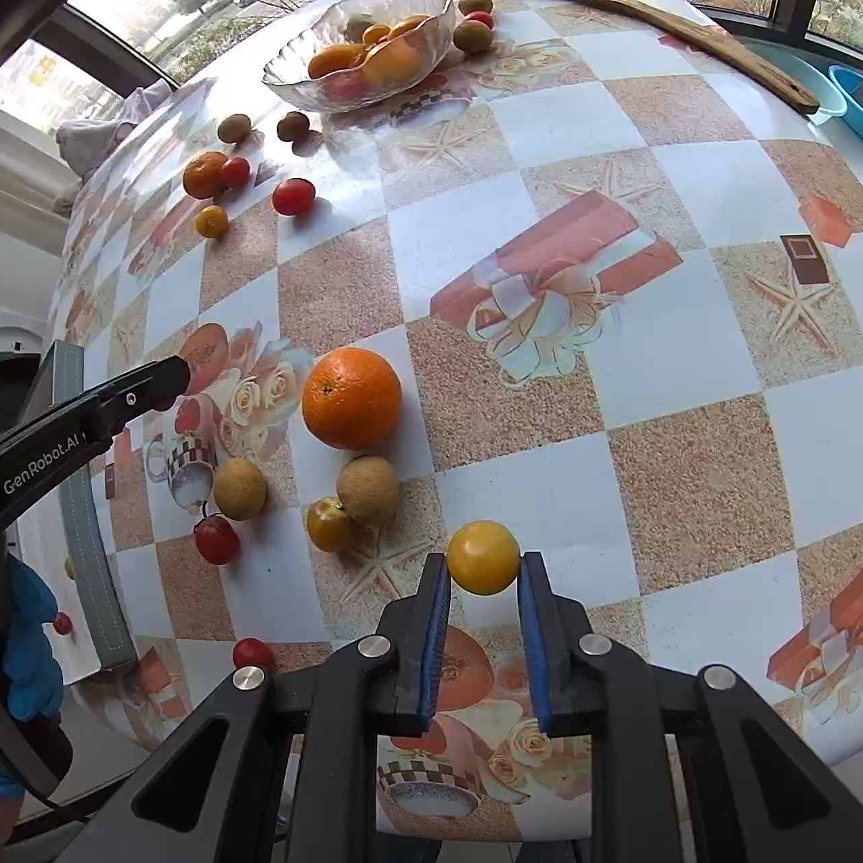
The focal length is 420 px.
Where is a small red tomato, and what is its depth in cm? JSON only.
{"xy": [294, 197], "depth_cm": 17.0}
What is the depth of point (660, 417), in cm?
14.2
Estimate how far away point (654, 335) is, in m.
0.14
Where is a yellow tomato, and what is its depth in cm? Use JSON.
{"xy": [482, 554], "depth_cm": 10.9}
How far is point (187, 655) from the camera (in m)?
0.19
